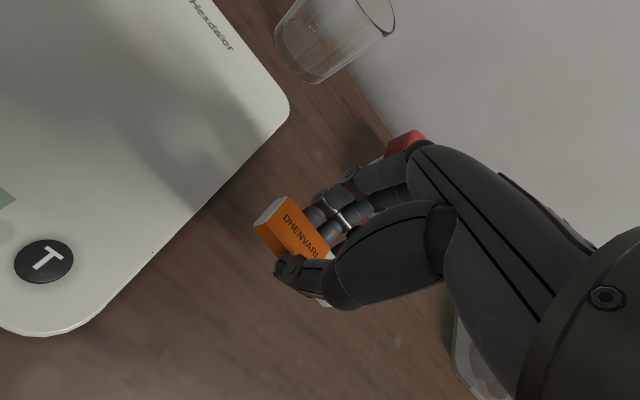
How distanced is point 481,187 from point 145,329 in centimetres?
17.0

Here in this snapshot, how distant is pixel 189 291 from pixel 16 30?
0.496 feet

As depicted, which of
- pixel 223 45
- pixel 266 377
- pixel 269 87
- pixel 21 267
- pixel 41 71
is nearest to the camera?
pixel 21 267

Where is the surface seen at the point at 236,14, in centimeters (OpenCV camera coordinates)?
(-7.5, -16.7, 26.5)

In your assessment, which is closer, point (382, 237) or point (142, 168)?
point (382, 237)

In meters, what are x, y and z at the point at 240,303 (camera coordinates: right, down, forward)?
(-0.052, 0.068, 0.194)

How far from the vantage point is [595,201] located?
381 millimetres

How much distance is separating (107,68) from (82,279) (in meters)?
0.110

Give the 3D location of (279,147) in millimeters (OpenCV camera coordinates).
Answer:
(-35, -46, 257)

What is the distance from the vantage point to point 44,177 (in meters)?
0.129

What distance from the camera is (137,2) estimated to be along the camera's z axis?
181mm

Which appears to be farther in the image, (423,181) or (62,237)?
(62,237)

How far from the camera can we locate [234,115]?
0.210 m

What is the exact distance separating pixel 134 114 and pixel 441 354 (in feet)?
1.265

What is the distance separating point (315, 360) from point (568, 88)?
1.221ft

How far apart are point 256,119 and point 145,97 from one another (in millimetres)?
75

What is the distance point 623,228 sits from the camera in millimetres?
390

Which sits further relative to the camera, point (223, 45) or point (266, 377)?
point (223, 45)

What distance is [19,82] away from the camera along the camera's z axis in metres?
0.131

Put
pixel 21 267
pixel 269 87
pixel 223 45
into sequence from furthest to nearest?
pixel 269 87 → pixel 223 45 → pixel 21 267

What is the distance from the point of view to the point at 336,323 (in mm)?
247

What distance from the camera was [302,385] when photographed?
0.209 m

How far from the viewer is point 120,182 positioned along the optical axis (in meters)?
0.148
